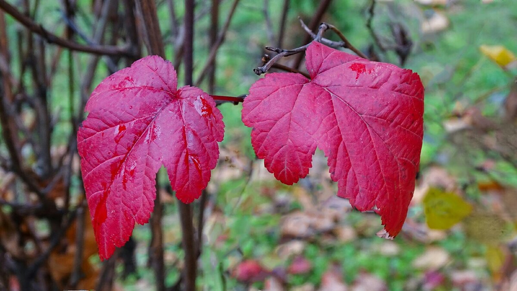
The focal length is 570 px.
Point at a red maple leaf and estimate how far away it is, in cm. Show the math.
Pixel: (144, 146)
Opposite edges: (100, 257), (175, 71)
Span in the image = √((175 − 100)² + (257 − 71)²) = 201 px
True span ≈ 8.9 cm
Distance from the camera = focal length × true span ÷ span in the image = 570 × 8.9 ÷ 201 = 25.2 cm
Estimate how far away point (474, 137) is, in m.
0.554
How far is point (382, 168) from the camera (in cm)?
24.7
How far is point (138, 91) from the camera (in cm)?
26.3
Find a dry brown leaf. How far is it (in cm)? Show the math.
Pixel: (431, 259)
Opposite edges: (412, 264), (449, 254)
Span in the image = √((449 − 412)² + (264 − 254)²) = 38 px
True span ≈ 5.5 cm
Distance from the camera = focal length × true span ÷ span in the image = 570 × 5.5 ÷ 38 = 82.5 cm
